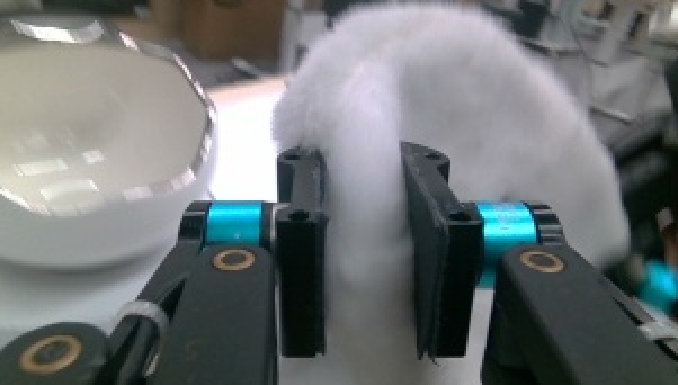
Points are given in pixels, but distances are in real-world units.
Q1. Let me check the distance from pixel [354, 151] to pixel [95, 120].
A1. 23.8 centimetres

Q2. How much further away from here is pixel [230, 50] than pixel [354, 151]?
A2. 255.0 centimetres

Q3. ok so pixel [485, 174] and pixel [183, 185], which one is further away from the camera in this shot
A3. pixel [183, 185]

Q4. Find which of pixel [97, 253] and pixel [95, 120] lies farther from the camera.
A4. pixel [95, 120]

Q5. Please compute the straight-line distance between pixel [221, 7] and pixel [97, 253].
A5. 253.2 centimetres

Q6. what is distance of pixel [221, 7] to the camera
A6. 249.3 centimetres

